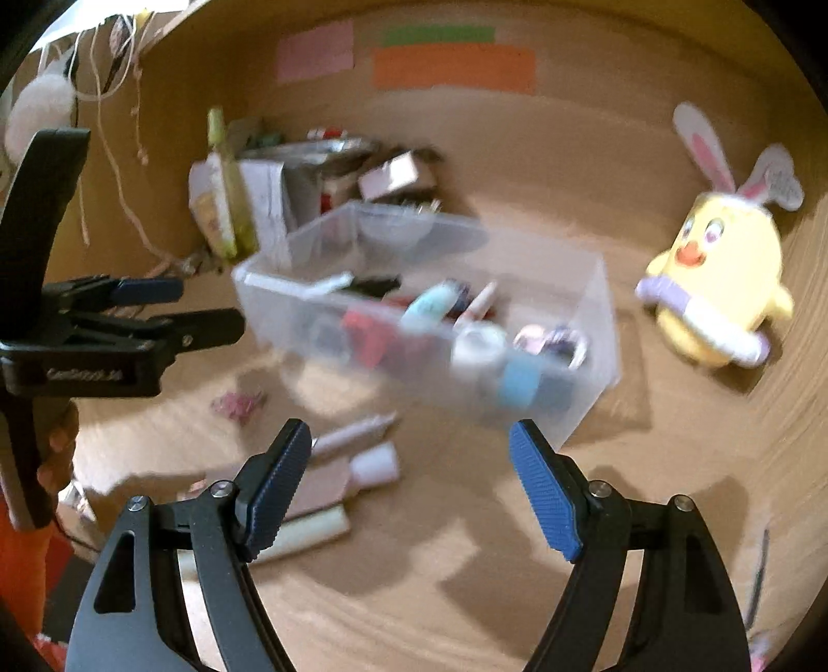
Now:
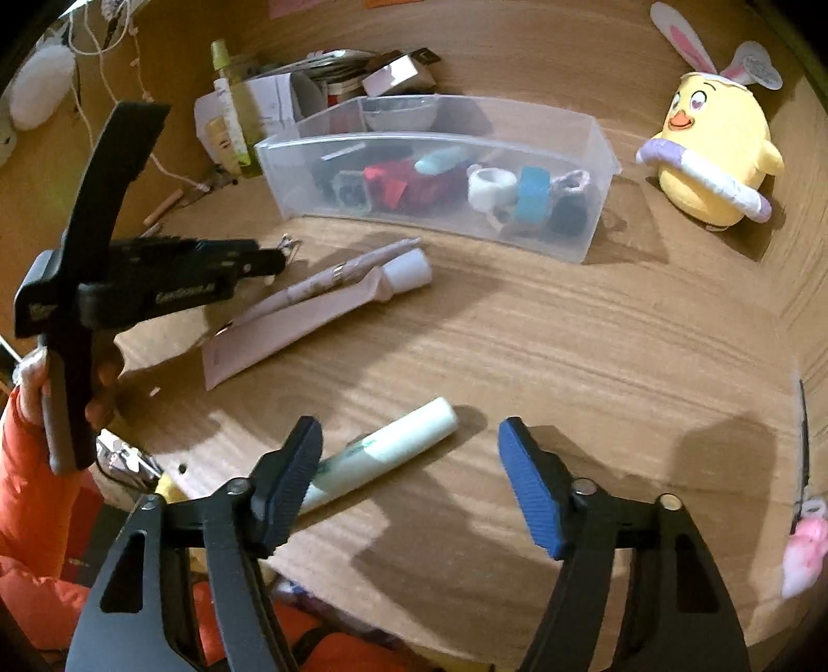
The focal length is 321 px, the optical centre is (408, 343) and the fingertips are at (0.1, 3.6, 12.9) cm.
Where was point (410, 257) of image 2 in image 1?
[381, 454]
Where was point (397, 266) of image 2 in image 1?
[367, 464]
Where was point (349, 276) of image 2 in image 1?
[318, 457]
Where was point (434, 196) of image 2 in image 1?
[417, 355]
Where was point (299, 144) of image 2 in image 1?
[276, 284]
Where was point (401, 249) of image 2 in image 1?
[373, 433]
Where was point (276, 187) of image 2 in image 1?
[252, 313]
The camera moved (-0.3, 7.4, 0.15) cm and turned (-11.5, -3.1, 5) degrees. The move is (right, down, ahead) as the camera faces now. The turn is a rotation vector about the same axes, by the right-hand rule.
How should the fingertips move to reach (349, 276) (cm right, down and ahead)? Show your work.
In image 1: (318, 457)
Lens distortion: too large to triangulate
Depth ≈ 18.9 cm
Right of the camera ≈ -3.6 cm
Down from the camera ≈ -4.1 cm
Offset = (right, down, depth) − fingertips = (-3.6, -4.1, 18.9) − (0.1, 3.6, 12.9) = (-3.7, -7.7, 6.0) cm
Is that point where the fingertips would close? no
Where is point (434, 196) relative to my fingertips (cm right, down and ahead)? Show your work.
In image 1: (417, 355)
Lens distortion: too large to triangulate
Depth ≈ 19.4 cm
Right of the camera ≈ 1.7 cm
Down from the camera ≈ -9.7 cm
Offset = (right, down, depth) − fingertips = (1.7, -9.7, 19.4) − (0.1, 3.6, 12.9) = (1.6, -13.3, 6.5) cm
Is that point where the fingertips would close? no
